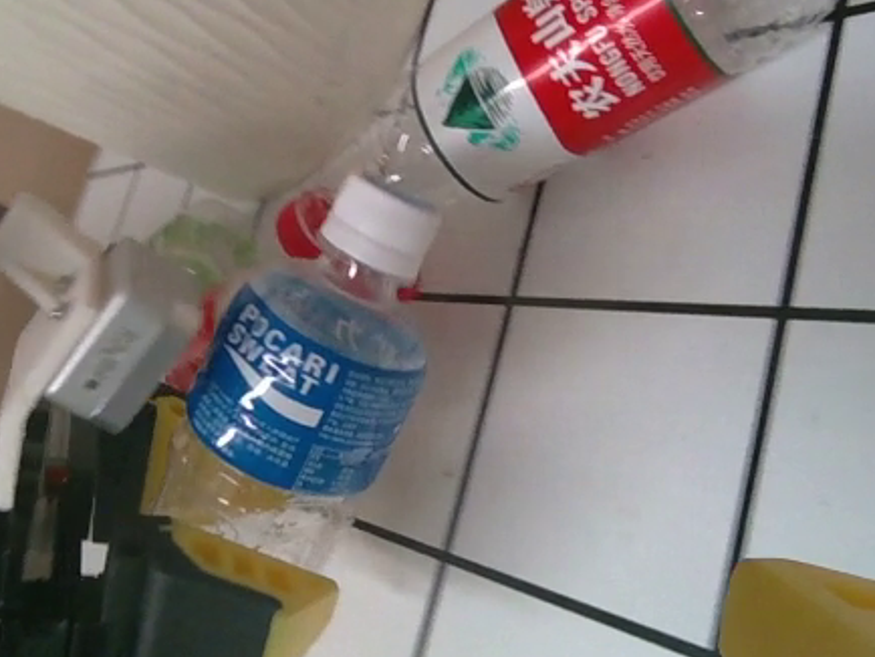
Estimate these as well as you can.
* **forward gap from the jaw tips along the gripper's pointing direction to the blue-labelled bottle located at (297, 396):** 0.117 m
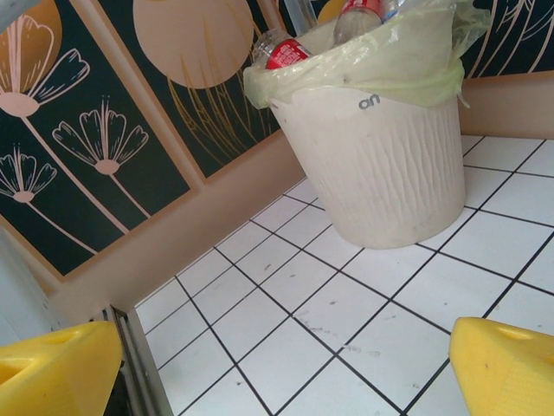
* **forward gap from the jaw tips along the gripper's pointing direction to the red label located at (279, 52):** 0.423 m
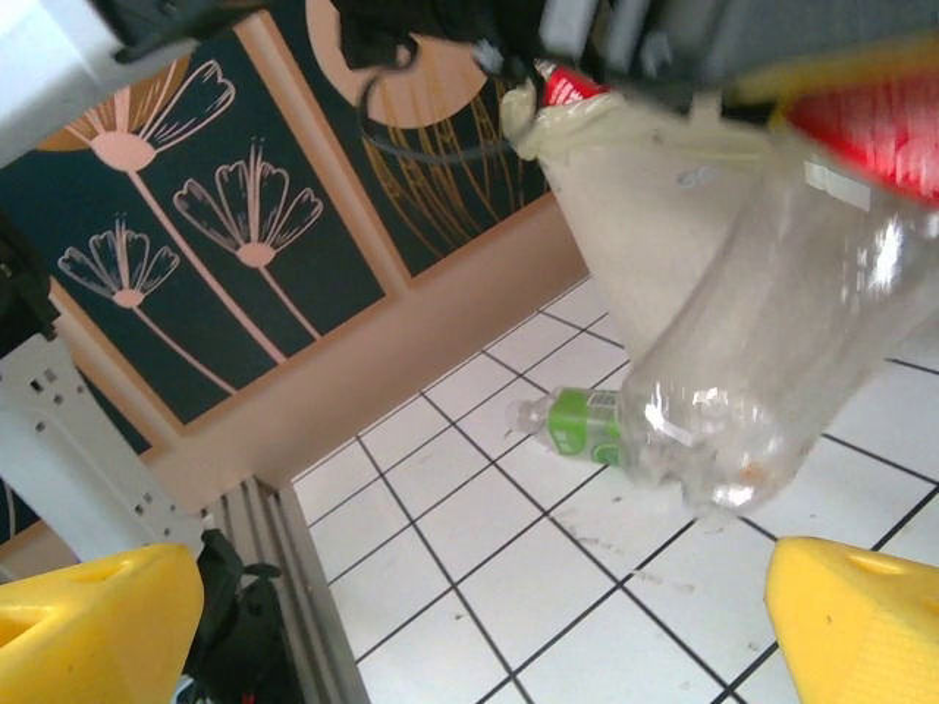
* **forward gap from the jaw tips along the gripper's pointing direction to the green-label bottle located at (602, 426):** 0.343 m
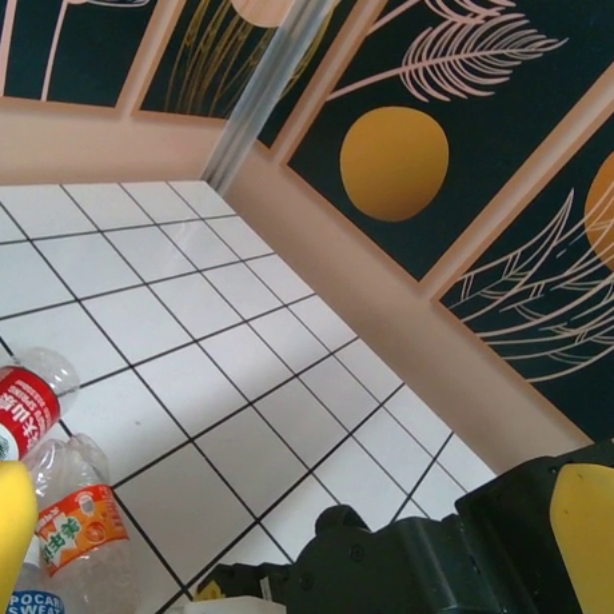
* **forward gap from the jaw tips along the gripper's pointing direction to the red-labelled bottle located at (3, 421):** 0.222 m
